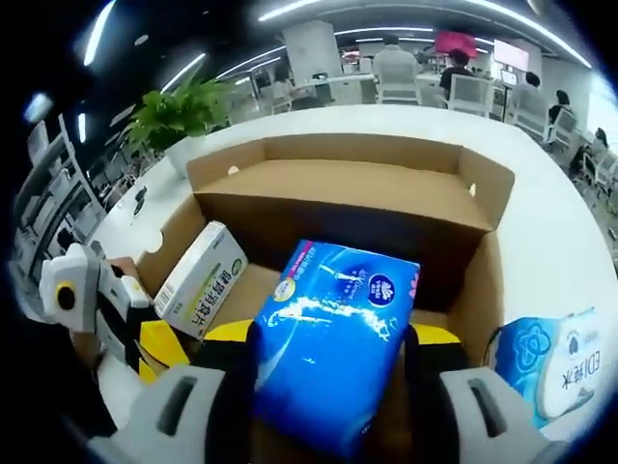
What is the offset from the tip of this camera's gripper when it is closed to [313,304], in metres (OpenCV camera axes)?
(-0.018, -0.015, -0.014)

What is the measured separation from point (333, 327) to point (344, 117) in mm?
648

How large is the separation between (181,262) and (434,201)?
0.226 m

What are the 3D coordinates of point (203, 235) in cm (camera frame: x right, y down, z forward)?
(-12.3, -0.1, 18.0)

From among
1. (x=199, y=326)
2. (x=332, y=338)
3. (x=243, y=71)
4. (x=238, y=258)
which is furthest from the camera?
(x=243, y=71)

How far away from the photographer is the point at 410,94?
1.680 m

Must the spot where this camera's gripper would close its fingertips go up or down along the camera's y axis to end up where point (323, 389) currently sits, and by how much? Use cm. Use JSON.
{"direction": "down", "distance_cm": 2.2}

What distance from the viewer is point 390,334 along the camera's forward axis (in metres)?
0.100

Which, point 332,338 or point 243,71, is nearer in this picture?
point 332,338

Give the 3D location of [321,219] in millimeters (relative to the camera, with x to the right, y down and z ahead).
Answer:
(-2, -11, 145)

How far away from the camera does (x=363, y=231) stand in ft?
0.443

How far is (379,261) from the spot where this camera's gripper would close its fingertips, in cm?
4.6

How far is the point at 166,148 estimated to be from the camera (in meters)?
0.433

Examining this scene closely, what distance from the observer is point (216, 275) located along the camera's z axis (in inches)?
7.23

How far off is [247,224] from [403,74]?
7.702 feet

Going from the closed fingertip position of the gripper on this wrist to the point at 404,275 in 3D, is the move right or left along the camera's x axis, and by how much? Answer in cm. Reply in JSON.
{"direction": "right", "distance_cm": 3.9}

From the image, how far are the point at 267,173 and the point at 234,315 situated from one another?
16.2cm

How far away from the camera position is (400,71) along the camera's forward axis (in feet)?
4.916

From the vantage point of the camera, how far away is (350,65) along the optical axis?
2803 mm

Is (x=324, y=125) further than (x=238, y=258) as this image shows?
Yes

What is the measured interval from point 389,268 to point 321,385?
0.081 meters

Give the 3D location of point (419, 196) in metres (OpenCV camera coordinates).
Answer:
(0.071, -0.029, 0.137)

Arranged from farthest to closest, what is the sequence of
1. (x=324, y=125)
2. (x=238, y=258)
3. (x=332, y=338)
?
(x=324, y=125) → (x=238, y=258) → (x=332, y=338)

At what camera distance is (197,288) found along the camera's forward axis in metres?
0.162

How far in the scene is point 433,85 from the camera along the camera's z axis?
160.4 centimetres

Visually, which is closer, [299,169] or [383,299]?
[383,299]

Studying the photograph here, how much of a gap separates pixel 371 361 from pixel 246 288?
15.7 cm
